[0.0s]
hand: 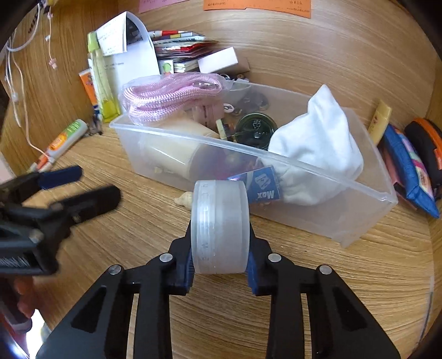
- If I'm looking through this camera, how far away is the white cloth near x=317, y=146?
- Around 10.3 cm.
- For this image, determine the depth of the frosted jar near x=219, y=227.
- Around 8.1 cm.
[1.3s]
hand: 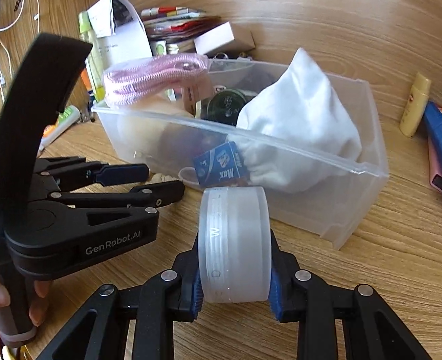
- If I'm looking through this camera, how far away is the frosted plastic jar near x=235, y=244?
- Around 8.5 cm.
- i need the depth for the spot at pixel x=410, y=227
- Around 12.5 cm.
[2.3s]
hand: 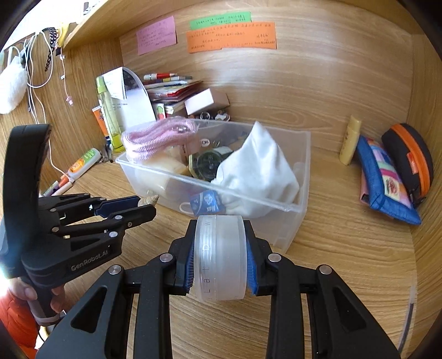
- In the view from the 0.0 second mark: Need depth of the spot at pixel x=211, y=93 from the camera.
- Around 16.3 cm.
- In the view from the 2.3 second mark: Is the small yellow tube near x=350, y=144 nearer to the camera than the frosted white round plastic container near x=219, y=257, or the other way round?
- The frosted white round plastic container.
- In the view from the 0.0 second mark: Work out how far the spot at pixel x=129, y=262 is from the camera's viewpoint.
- Around 12.2 cm.
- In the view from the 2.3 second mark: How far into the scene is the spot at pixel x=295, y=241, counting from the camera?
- Around 18.1 cm.
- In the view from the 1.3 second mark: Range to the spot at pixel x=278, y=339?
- Around 9.3 cm.
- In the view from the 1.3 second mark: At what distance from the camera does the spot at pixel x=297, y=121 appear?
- Around 11.6 cm.
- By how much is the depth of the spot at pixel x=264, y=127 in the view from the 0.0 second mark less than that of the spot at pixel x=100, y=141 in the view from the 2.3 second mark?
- 27.7 cm.
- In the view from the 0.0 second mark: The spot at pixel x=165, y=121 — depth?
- Around 14.0 cm.
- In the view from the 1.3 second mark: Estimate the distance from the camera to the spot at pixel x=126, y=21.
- Around 23.6 cm.
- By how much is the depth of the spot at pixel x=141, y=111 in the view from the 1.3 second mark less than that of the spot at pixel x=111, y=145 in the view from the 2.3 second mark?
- 27.4 cm.
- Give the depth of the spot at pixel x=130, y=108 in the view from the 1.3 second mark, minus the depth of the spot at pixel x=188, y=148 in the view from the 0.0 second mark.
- 5.0 cm.
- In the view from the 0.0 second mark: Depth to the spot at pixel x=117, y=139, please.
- Around 25.2 cm.
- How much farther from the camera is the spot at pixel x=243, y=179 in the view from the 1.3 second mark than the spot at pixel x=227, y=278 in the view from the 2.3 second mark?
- 5.8 cm.
